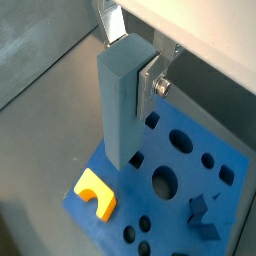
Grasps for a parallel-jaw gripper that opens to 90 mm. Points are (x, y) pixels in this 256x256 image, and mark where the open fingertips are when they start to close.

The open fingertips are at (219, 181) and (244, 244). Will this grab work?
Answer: No

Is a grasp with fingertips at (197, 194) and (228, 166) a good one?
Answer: No

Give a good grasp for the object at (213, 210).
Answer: [[197, 187], [217, 252]]

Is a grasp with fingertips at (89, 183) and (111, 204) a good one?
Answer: No

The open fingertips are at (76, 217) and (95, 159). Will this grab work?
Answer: Yes

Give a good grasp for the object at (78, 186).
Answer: [[91, 209], [108, 178]]

